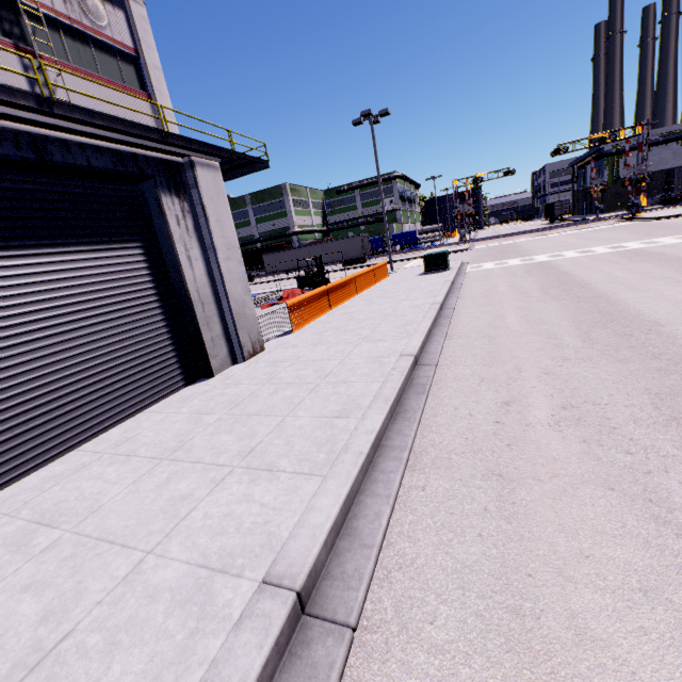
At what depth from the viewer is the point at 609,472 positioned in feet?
11.2

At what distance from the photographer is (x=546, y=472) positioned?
3561mm

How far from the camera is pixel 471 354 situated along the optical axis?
23.5 feet

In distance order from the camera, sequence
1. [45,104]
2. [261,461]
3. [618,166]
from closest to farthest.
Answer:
[261,461] < [45,104] < [618,166]

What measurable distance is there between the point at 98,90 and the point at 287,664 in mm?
19596

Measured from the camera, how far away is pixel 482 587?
2.56 meters

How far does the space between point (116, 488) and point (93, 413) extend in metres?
2.24

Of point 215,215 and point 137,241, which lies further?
point 215,215

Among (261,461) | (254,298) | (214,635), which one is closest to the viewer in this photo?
(214,635)

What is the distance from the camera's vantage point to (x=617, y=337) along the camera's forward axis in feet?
21.8

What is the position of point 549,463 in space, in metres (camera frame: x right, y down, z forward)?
(2.25, 1.32, 3.69)

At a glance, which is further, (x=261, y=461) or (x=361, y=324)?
(x=361, y=324)

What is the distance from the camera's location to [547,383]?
539cm

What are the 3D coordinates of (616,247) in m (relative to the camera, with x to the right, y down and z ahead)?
(14.68, -4.97, 18.17)

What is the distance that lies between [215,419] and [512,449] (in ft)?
14.6

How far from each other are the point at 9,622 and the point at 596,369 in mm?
7549

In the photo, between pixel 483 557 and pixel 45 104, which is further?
pixel 45 104

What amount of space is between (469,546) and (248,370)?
20.2 feet

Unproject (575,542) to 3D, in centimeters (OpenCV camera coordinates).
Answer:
(190, 164, 276)

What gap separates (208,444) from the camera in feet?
16.1

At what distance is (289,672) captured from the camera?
2.20 meters

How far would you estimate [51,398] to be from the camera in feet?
17.4

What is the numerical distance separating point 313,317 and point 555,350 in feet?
26.1
